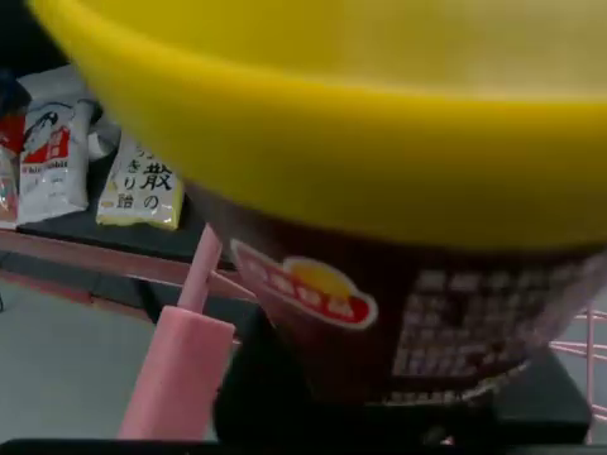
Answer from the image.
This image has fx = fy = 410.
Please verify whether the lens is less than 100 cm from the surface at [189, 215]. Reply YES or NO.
YES.
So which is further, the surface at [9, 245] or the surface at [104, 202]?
The surface at [9, 245].
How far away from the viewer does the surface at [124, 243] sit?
About 49.5 cm.
